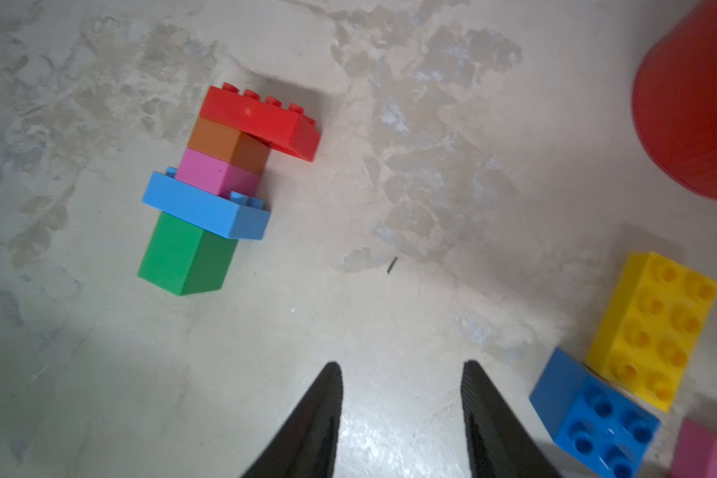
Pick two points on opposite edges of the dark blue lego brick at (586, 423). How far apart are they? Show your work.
True span ≈ 3.2 cm
Endpoints: (567, 451), (612, 388)
Apparent span = √((612 − 567)² + (451 − 388)²) = 77 px
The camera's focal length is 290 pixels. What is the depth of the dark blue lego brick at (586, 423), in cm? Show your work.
Depth = focal length × true span ÷ apparent span = 290 × 3.2 ÷ 77 = 12.1 cm
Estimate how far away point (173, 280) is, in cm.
16.9
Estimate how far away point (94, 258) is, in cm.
21.6
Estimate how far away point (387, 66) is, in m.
0.200
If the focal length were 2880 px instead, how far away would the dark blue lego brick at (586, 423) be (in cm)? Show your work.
Depth = focal length × true span ÷ apparent span = 2880 × 3.2 ÷ 77 = 119.7 cm
